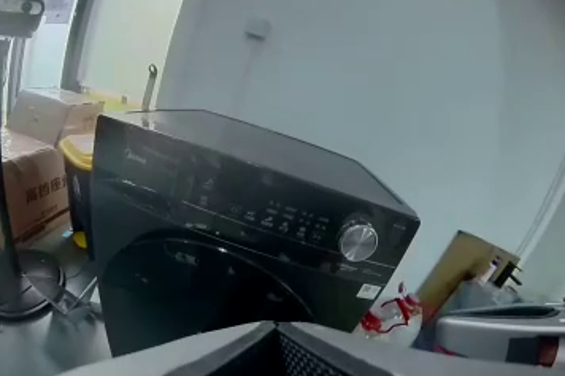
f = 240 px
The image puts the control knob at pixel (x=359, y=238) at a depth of 13.7 inches.
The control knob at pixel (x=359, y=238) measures 2.4 inches across.
